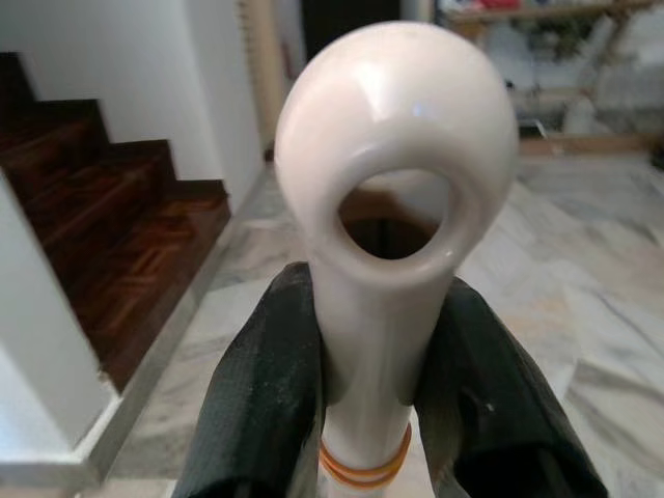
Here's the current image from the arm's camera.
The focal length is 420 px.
(1) For the spot at pixel (331, 375) and the spot at pixel (122, 388), whose distance to the camera is larger?
Solution: The spot at pixel (122, 388).
(2) distance from camera to the spot at pixel (612, 431)?
Solution: 864 mm.
(3) between the spot at pixel (37, 385) and the spot at pixel (631, 409) which is further from camera
Solution: The spot at pixel (631, 409).
(4) Distance, the spot at pixel (631, 409) to the spot at pixel (122, 388)?
Solution: 1102 mm.
(5) How far away from the viewer does the spot at pixel (45, 328) sit?
Solution: 770 mm.
(6) The spot at pixel (639, 460) is how far from the camera?
Solution: 818 mm.
(7) In three-dimensional space, how far apart are the spot at pixel (37, 385) and the spot at pixel (612, 431)?
Solution: 1110 mm.
